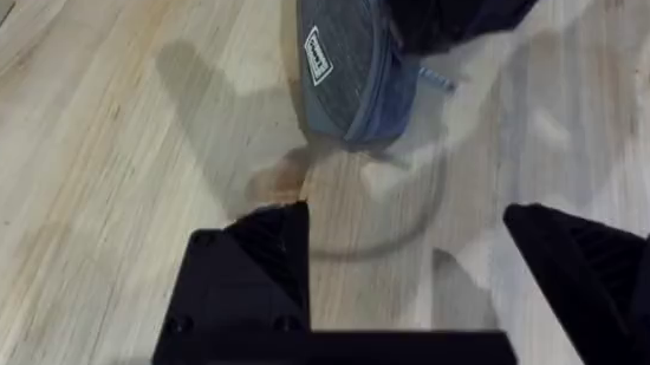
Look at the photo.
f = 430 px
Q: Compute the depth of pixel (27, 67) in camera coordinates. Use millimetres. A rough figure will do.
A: 318
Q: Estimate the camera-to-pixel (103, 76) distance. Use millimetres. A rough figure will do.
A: 323
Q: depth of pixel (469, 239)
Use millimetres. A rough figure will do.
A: 306
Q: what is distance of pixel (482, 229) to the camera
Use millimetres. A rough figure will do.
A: 310
